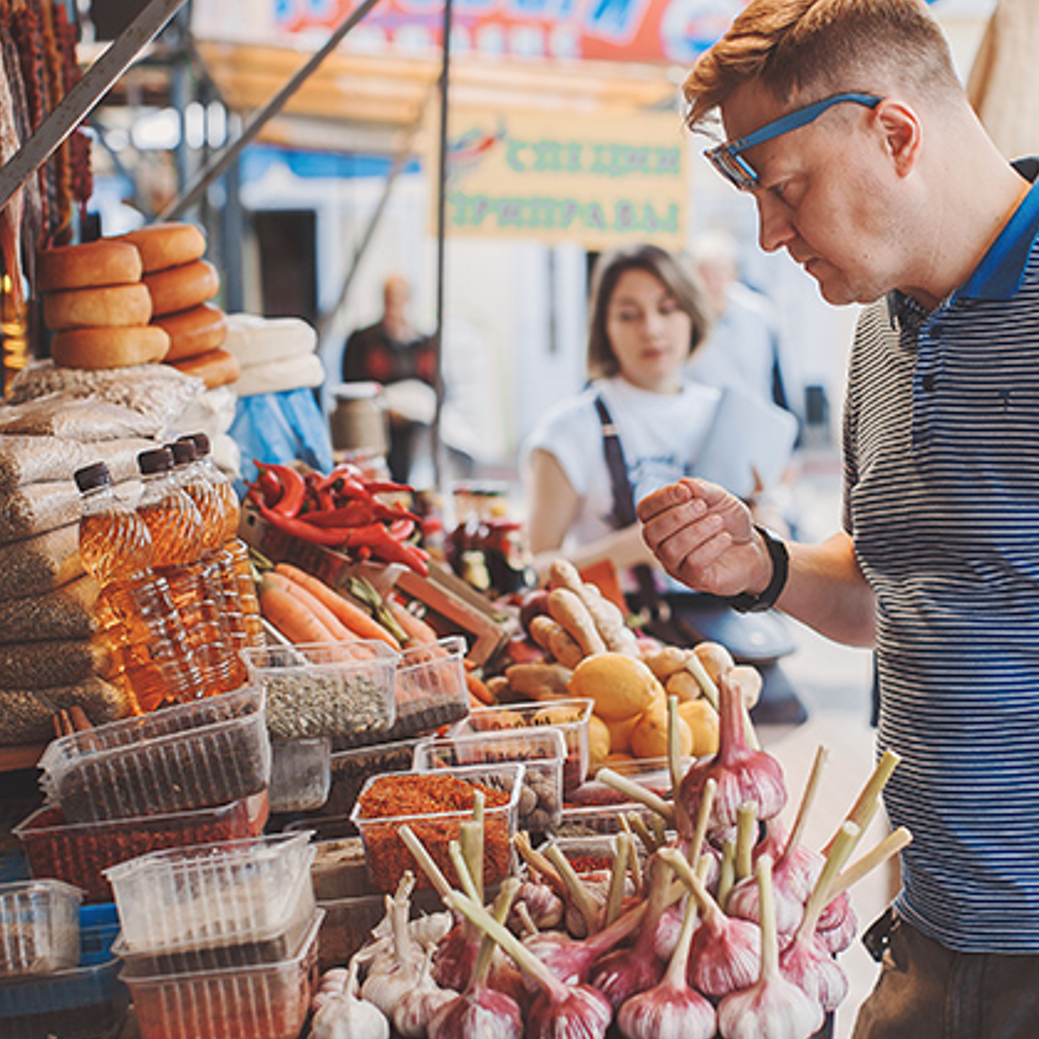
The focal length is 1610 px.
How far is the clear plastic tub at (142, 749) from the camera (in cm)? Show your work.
Edge pixels: (45, 795), (268, 734)
Actual size ≈ 30.3 cm
Size in the image = √((268 − 45)² + (795 − 734)²) = 231 px
Distance = focal length × actual size / size in the image = 1610 × 30.3 / 231 = 211.2 cm
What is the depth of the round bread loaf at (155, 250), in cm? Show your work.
Edge pixels: (116, 237), (205, 248)
Actual size ≈ 17.7 cm
Size in the image = √((205 − 116)² + (248 − 237)²) = 90 px
Distance = focal length × actual size / size in the image = 1610 × 17.7 / 90 = 316.6 cm
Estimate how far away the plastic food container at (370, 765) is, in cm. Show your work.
Edge pixels: (322, 812), (415, 739)
Actual size ≈ 18.5 cm
Size in the image = √((415 − 322)² + (812 − 739)²) = 118 px
Distance = focal length × actual size / size in the image = 1610 × 18.5 / 118 = 252.4 cm
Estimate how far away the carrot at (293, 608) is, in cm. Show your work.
Edge pixels: (262, 576), (334, 641)
Actual size ≈ 16.1 cm
Size in the image = √((334 − 262)² + (641 − 576)²) = 97 px
Distance = focal length × actual size / size in the image = 1610 × 16.1 / 97 = 267.2 cm
